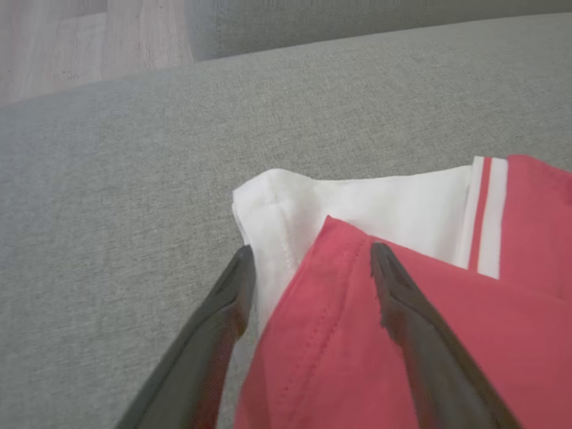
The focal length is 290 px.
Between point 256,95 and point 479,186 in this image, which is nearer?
point 479,186

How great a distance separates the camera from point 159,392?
0.203 ft

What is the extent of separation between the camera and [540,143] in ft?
0.48

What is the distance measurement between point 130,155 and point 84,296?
0.08m

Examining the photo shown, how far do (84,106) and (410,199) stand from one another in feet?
0.66

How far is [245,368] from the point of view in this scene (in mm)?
110

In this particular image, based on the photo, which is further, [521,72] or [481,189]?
[521,72]

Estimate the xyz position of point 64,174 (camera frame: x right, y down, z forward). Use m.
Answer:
(-0.118, -0.021, 0.164)

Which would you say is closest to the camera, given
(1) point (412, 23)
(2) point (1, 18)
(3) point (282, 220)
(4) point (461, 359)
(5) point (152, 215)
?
(4) point (461, 359)

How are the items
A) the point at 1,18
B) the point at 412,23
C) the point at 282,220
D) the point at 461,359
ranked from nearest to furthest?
the point at 461,359 < the point at 282,220 < the point at 412,23 < the point at 1,18

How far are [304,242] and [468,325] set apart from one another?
67 millimetres

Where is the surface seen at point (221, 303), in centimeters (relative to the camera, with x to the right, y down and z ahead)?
(-1.8, 2.5, 8.1)

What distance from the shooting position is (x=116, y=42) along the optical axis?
804 mm

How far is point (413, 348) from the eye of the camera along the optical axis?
6.7 centimetres

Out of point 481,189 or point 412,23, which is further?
point 412,23

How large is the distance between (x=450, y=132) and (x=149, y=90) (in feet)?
0.60

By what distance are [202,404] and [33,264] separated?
127 mm

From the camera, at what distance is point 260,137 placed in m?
0.16

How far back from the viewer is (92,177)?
0.529ft

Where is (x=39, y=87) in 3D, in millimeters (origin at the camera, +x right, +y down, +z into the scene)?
(-605, -311, 754)

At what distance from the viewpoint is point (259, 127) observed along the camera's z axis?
0.17 meters

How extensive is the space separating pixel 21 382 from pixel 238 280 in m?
0.11

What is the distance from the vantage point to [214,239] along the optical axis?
0.14 metres
